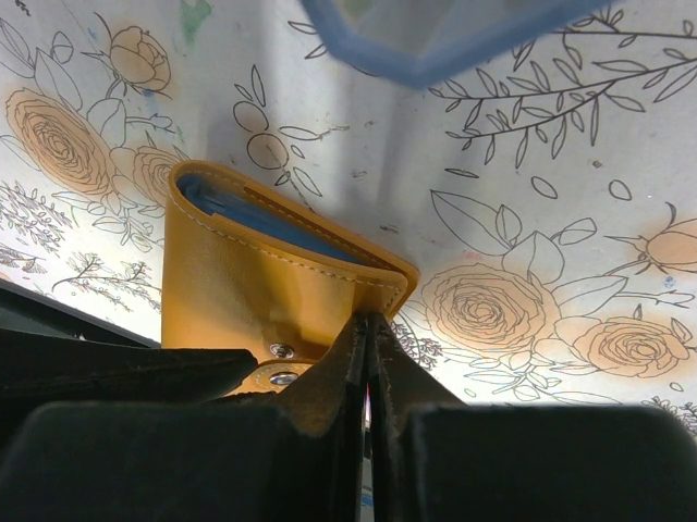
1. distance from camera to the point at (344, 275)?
Its depth is about 13 centimetres.
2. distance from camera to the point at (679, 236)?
Its depth is about 10 centimetres.
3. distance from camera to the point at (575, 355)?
Its depth is about 14 centimetres.
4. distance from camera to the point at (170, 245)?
Its depth is about 15 centimetres.
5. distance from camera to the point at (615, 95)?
Its depth is about 9 centimetres.
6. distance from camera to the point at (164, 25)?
Its depth is about 11 centimetres.
